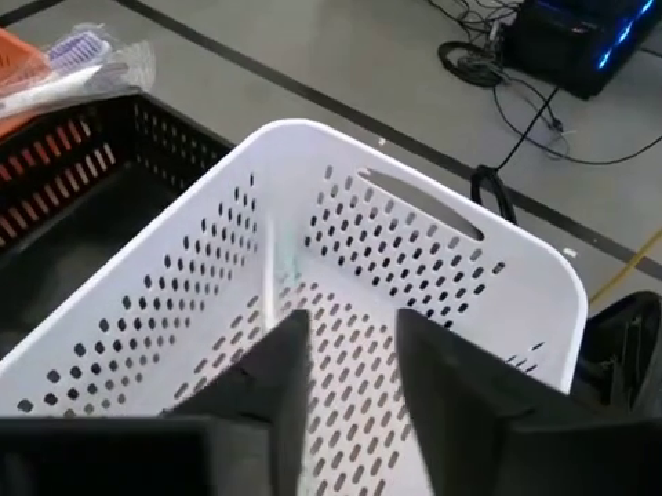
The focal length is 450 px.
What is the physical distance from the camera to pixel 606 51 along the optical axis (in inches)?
73.94

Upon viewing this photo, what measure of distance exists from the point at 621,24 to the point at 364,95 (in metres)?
1.050

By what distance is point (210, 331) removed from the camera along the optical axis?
8.67 inches

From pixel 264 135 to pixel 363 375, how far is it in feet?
0.410

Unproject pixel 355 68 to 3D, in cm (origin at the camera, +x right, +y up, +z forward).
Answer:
(9.7, 74.1, 184.4)

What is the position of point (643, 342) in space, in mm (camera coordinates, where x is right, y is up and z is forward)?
(160, -49, 236)

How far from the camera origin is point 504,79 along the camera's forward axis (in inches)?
77.27

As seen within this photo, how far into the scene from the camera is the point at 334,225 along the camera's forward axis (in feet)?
0.750

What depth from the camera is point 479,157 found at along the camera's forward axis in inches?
64.93

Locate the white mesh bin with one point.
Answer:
(418, 262)

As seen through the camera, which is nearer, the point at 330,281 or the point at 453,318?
the point at 453,318

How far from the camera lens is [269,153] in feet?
0.634

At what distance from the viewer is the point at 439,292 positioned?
0.222 metres

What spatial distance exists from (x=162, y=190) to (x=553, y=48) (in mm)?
2152

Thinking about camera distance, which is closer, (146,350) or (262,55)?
(146,350)

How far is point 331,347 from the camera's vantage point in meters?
0.229

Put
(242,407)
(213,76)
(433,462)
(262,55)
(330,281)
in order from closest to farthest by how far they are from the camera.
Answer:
(242,407), (433,462), (330,281), (213,76), (262,55)

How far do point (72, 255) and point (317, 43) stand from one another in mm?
1881
